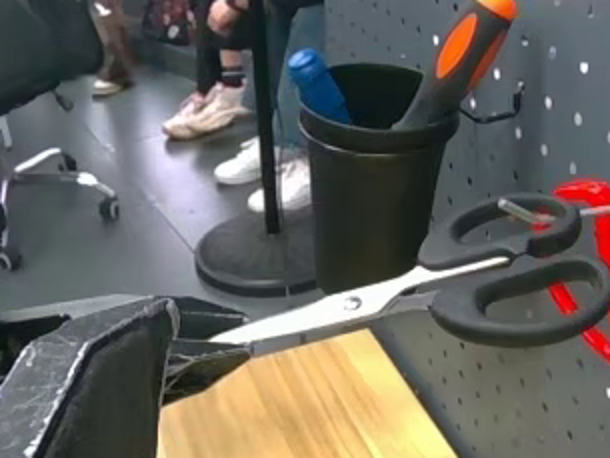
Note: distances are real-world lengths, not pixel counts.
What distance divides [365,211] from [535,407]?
15.7 cm

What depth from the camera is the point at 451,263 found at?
0.272 m

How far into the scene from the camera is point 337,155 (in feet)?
1.306

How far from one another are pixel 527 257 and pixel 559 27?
0.135m

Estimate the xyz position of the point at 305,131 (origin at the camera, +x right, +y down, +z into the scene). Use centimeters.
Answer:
(0.1, -5.1, 41.5)

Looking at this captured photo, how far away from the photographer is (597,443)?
390 mm

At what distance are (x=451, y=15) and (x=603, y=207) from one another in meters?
0.193

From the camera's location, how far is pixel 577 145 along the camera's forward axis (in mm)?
352

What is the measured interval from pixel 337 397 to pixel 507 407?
162 millimetres

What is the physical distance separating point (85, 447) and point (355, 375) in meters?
0.564

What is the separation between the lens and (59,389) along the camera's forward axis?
75 mm

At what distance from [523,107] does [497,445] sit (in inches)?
9.11

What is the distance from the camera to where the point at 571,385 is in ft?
1.323

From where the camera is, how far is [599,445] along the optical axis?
1.275 feet

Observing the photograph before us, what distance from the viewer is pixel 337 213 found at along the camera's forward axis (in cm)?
42.1

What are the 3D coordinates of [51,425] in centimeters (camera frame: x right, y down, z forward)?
(-2.2, 1.7, 7.1)

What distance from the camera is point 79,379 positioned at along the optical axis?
0.253ft

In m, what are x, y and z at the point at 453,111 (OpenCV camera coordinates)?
(0.072, -0.058, 0.380)
